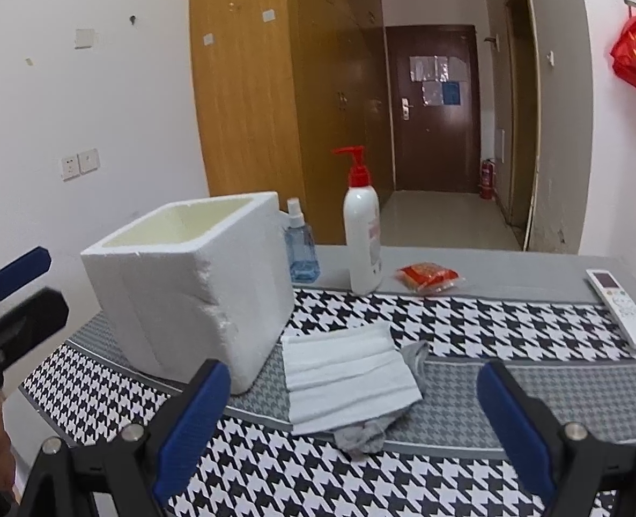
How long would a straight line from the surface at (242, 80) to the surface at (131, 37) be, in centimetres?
62

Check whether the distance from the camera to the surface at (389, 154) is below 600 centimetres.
yep

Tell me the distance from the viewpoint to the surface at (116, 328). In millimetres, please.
316

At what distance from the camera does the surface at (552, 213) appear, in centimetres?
143

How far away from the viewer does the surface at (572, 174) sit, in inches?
44

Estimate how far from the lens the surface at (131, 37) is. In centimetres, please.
105

